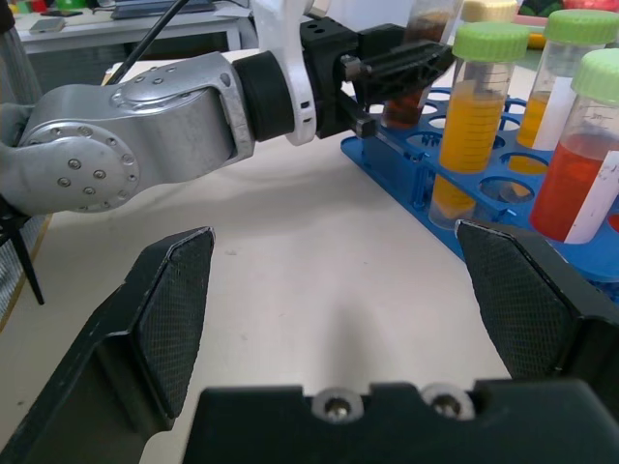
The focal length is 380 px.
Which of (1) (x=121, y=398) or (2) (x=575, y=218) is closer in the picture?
(1) (x=121, y=398)

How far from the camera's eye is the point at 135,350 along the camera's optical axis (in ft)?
0.200

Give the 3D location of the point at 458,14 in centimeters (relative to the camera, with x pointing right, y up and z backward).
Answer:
(9.8, 13.8, -24.2)

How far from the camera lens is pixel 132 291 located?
0.067m

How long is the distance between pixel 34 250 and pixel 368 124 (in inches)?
8.98

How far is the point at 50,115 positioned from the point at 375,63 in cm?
16.7

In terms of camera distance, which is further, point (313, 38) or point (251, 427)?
point (313, 38)

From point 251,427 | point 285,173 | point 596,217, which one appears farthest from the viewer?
point 285,173

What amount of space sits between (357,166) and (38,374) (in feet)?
0.816

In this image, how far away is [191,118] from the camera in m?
0.190

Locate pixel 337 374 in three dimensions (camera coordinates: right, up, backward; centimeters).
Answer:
(1.4, -6.3, -16.7)

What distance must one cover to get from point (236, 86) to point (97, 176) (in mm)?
83

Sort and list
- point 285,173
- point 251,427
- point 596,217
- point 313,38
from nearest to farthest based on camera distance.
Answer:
point 251,427
point 596,217
point 313,38
point 285,173

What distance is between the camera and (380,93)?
0.223 m

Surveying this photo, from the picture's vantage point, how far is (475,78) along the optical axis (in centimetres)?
18.9

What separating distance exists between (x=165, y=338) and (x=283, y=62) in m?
0.167

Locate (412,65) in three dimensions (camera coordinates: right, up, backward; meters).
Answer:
(0.062, 0.097, -0.221)

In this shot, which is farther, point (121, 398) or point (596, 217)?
point (596, 217)

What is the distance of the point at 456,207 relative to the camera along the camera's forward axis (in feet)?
0.748

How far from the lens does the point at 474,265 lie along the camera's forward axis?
0.311ft

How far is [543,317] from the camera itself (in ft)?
0.224

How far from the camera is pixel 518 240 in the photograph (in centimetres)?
7.8

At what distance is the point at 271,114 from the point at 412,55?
0.091 metres
